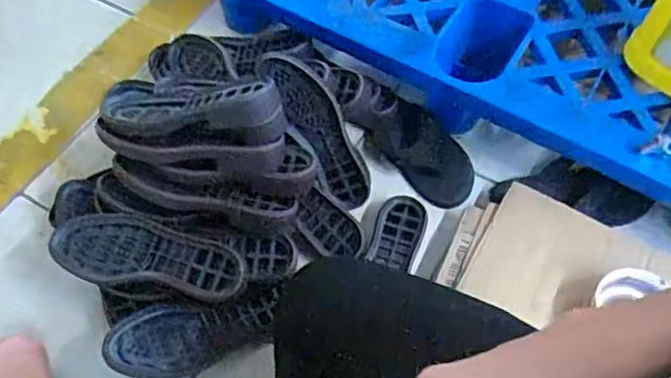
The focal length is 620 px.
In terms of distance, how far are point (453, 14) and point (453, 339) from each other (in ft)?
1.84

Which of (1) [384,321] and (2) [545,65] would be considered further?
(2) [545,65]

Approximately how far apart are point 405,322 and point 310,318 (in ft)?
0.34

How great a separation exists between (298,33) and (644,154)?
0.56 meters

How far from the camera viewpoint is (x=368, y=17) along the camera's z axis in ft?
3.27

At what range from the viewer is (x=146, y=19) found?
45.22 inches

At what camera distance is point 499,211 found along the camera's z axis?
0.92 metres

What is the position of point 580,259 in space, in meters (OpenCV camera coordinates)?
(0.341, 0.098, 0.877)

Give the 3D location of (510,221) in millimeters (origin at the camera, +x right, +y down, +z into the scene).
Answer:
(254, 48, 911)

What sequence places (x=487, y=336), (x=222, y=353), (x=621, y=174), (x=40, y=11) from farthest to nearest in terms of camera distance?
(x=40, y=11) > (x=621, y=174) > (x=222, y=353) > (x=487, y=336)

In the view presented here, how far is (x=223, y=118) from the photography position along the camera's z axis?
759mm

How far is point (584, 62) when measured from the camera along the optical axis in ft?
3.18

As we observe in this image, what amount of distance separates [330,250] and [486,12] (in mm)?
460

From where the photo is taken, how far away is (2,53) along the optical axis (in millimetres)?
1168

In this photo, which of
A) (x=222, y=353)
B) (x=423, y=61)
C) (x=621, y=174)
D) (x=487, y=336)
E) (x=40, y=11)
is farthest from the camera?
(x=40, y=11)

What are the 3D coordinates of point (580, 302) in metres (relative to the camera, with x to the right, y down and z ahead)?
(0.325, 0.151, 0.835)

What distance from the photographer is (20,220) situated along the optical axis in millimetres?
927

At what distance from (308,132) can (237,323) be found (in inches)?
11.48

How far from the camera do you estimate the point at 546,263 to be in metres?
0.88

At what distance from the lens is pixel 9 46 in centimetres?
117.2

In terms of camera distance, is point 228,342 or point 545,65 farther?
point 545,65

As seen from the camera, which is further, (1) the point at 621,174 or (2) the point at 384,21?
(2) the point at 384,21

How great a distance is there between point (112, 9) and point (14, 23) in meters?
0.18
